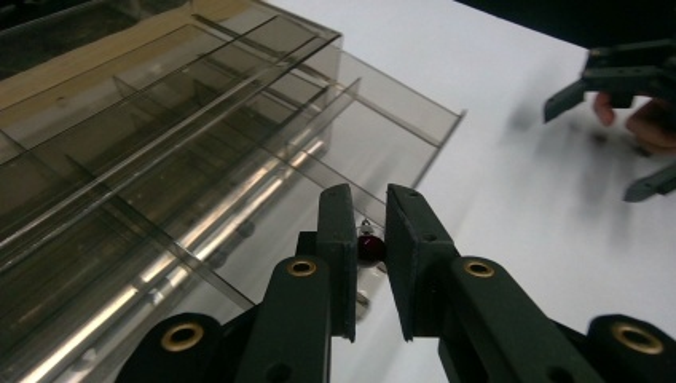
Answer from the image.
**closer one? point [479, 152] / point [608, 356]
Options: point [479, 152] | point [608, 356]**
point [608, 356]

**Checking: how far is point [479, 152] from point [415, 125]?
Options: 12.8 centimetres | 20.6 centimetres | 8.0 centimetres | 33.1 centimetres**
12.8 centimetres

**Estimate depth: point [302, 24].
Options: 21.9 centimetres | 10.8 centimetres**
21.9 centimetres

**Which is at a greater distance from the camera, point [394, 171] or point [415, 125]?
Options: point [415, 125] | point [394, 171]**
point [394, 171]

